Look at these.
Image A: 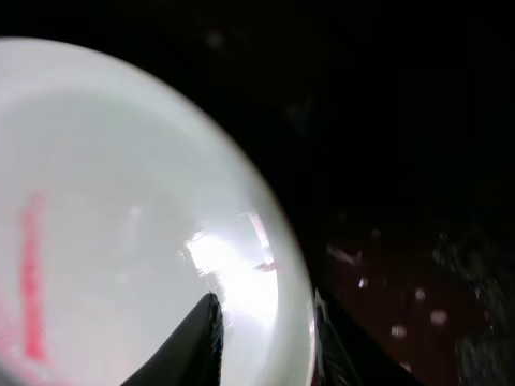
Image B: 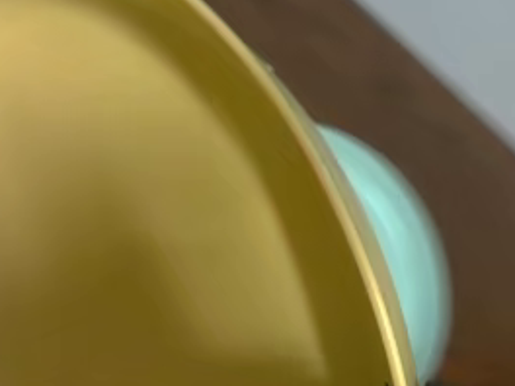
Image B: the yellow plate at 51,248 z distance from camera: 6.2 in.
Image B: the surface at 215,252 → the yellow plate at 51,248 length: 1.8 in.
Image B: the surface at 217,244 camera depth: 5.1 in.
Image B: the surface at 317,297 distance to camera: 4.6 in.
